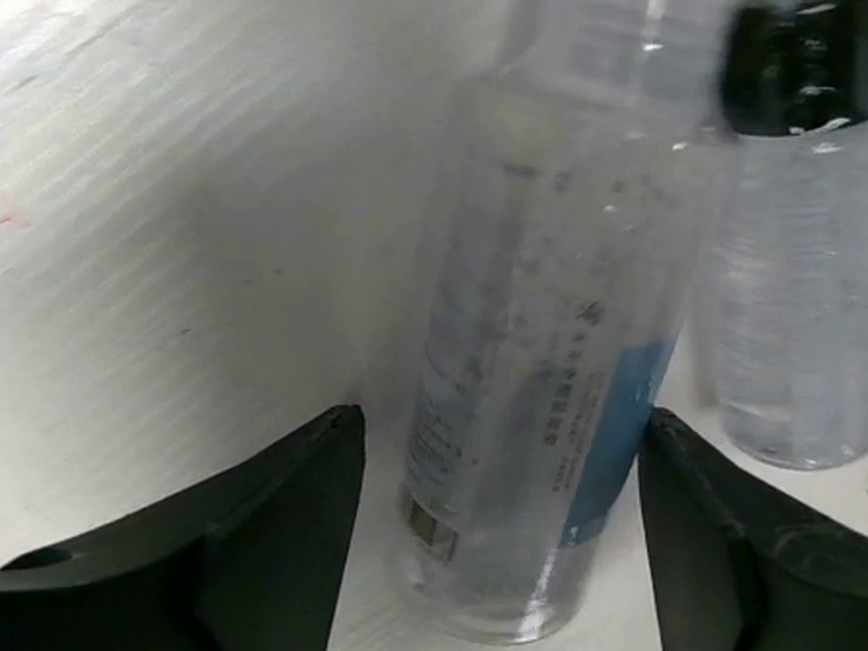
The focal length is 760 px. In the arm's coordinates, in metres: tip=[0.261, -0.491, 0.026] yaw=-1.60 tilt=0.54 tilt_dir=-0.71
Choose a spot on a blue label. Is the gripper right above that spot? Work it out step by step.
Blue label: at (613, 440)
Going straight down, the gripper lands at: (494, 422)
Offset right in the image ≈ 0.015 m
Offset up in the image ≈ 0.006 m (as if seen from straight overhead; perspective puts the point's pixel below the landing spot)
Image right, in the arm's axes = (cos(yaw), sin(yaw)) = (cos(-1.60), sin(-1.60)) = (-0.029, -1.000)
Image up, in the arm's axes = (-sin(yaw), cos(yaw)) = (1.000, -0.029)
Move = offset right · image right + offset up · image up = 0.015 · (-0.029, -1.000) + 0.006 · (1.000, -0.029) = (0.006, -0.015) m
New position = tip + move = (0.261, -0.491) + (0.006, -0.015) = (0.267, -0.506) m
Distance to move = √(0.006² + (-0.015)²) = 0.016 m
Lined up (within 0.02 m)? 0.016 < 0.02, so yes
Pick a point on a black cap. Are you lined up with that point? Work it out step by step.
Black cap: at (810, 53)
Going straight down, the gripper lands at: (494, 422)
Offset right in the image ≈ 0.042 m
Offset up in the image ≈ 0.070 m
Image right, in the arm's axes = (cos(yaw), sin(yaw)) = (cos(-1.60), sin(-1.60)) = (-0.029, -1.000)
Image up, in the arm's axes = (-sin(yaw), cos(yaw)) = (1.000, -0.029)
Move = offset right · image right + offset up · image up = 0.042 · (-0.029, -1.000) + 0.070 · (1.000, -0.029) = (0.069, -0.044) m
New position = tip + move = (0.261, -0.491) + (0.069, -0.044) = (0.330, -0.535) m
Distance to move = √(0.069² + (-0.044)²) = 0.082 m
Lined up (within 0.02 m)? 0.082 ≥ 0.02, so no
